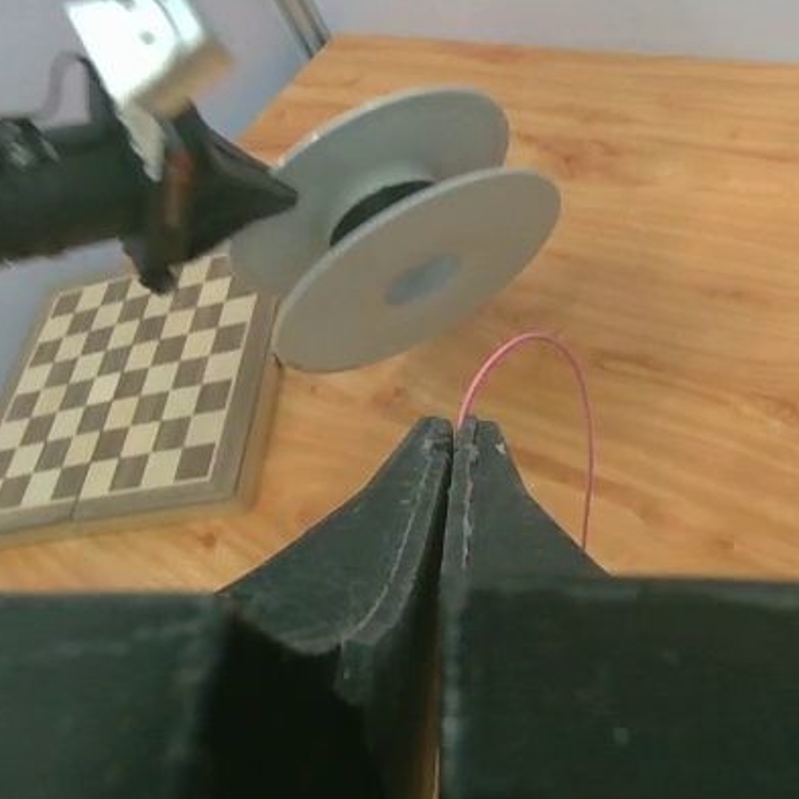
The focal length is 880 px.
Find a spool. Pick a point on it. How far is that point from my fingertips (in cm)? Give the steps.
Where the fingertips would meet: at (446, 438), depth: about 14.9 cm
Spool: at (415, 226), depth: about 45.6 cm
Ahead = object depth - fingertip depth = 45.6 - 14.9 = 30.7 cm
Right of the fingertips: about -2.8 cm
Down from the fingertips: about -7.3 cm
Distance = sqrt(ahead^2 + right^2 + down^2) = sqrt(30.7^2 + (-2.8)^2 + (-7.3)^2) = 31.7 cm
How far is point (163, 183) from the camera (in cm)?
37.9
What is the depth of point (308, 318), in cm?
46.2
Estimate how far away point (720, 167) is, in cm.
71.4
